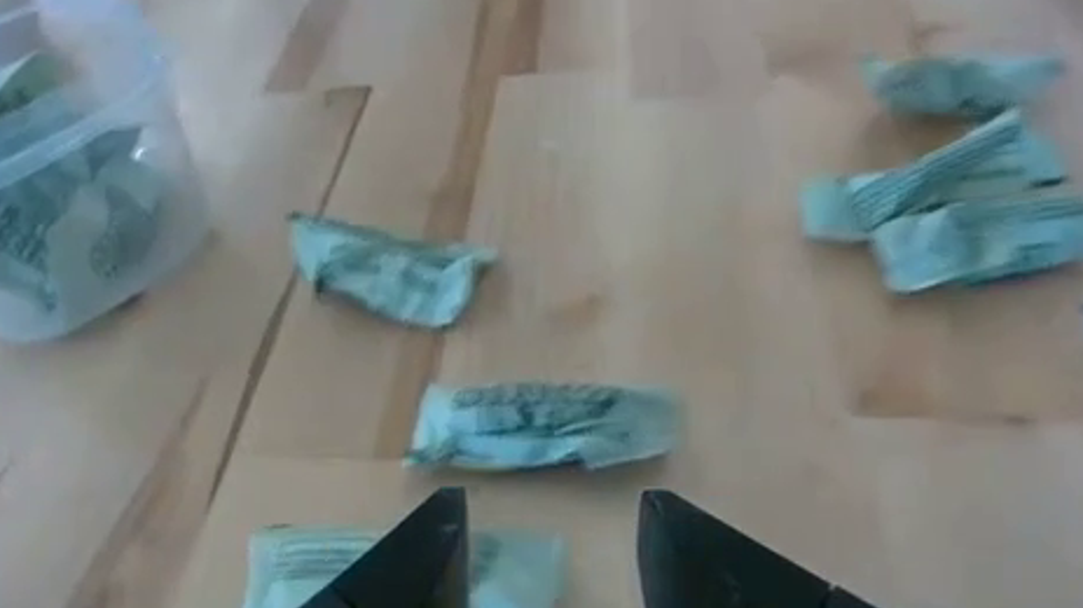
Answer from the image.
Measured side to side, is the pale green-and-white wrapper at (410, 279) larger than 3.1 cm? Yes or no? no
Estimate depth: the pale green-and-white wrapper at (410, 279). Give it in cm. 18.4
